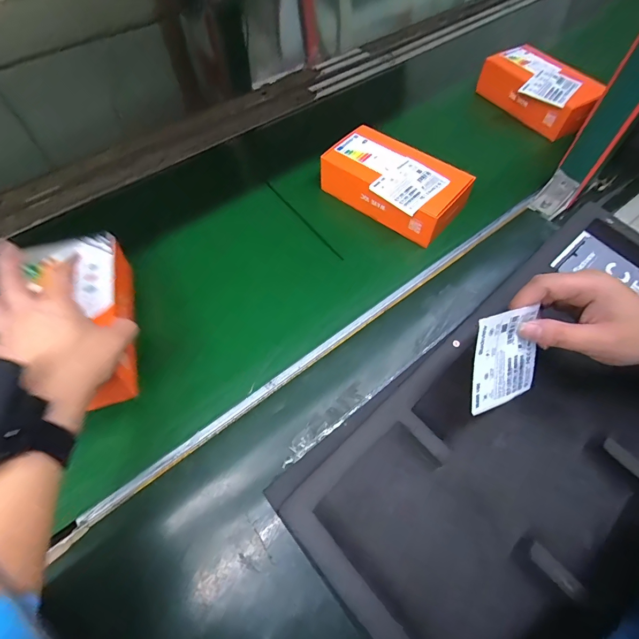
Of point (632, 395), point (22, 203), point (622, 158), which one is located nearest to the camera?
point (632, 395)

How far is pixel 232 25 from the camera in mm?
1077

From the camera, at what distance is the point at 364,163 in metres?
0.51

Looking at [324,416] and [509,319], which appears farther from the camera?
[324,416]

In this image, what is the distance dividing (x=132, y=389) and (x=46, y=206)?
1.285ft

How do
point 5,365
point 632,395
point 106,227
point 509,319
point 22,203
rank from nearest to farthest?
1. point 5,365
2. point 509,319
3. point 632,395
4. point 22,203
5. point 106,227

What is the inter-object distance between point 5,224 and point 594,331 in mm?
739

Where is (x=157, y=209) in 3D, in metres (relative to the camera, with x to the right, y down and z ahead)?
(-0.480, -0.326, 1.092)

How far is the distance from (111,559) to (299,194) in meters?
0.50

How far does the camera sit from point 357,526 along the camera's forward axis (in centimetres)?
30.3

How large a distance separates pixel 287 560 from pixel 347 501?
0.08 meters

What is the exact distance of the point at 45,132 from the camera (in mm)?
1361

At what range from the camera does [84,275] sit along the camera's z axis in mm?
383

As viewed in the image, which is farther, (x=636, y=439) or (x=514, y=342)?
(x=636, y=439)

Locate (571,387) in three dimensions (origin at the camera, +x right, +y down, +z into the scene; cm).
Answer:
(24.6, 6.6, 35.8)

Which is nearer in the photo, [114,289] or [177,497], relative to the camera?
[177,497]

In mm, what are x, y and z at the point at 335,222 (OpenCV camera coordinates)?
(25, -153, 582)

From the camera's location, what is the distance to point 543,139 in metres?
0.62

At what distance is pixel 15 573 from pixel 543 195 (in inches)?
25.67

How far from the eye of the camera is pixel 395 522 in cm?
30.3

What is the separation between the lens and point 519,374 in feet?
1.02

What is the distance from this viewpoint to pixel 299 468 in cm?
33.3

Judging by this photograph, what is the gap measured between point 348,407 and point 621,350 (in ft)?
0.78
